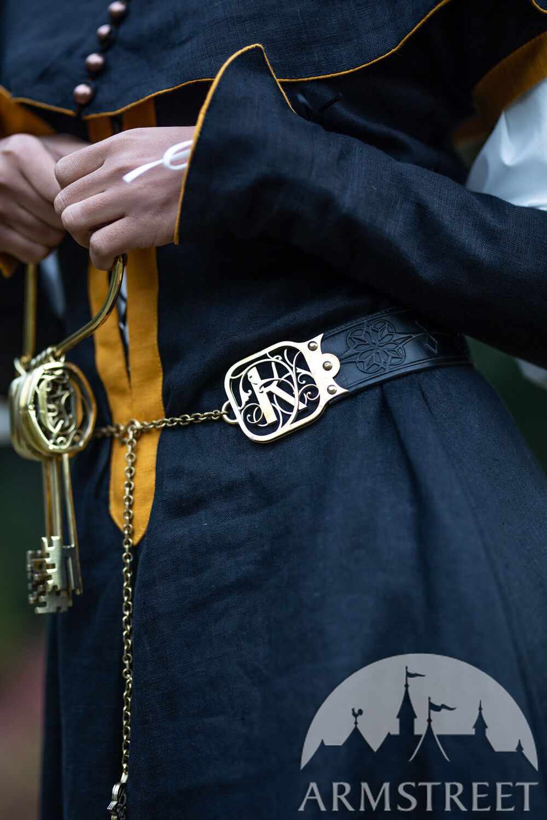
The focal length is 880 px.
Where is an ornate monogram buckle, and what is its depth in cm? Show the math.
Location: (281, 388)
Edges: (236, 413), (337, 359)
Apparent size = sqrt((337 - 236)**2 + (413 - 359)**2) = 115 px
Actual size ~ 8.9 cm
Distance = focal length * actual size / apparent size = 880 * 8.9 / 115 = 68.1 cm
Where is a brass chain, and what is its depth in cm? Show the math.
Location: (129, 488)
Edges: (122, 773), (152, 422)
Apparent size = sqrt((152 - 122)**2 + (773 - 422)**2) = 352 px
Actual size ~ 30.1 cm
Distance = focal length * actual size / apparent size = 880 * 30.1 / 352 = 75.2 cm
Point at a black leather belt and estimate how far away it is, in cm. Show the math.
Location: (335, 369)
Edges: (224, 408), (460, 334)
Apparent size = sqrt((460 - 224)**2 + (408 - 334)**2) = 247 px
Actual size ~ 19.3 cm
Distance = focal length * actual size / apparent size = 880 * 19.3 / 247 = 68.8 cm
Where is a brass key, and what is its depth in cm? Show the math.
Location: (52, 444)
Edges: (33, 267), (50, 611)
Apparent size = sqrt((50 - 33)**2 + (611 - 267)**2) = 344 px
Actual size ~ 30.5 cm
Distance = focal length * actual size / apparent size = 880 * 30.5 / 344 = 78.0 cm
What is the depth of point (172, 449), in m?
0.737
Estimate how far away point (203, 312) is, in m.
0.726
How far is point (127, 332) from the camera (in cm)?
78.9
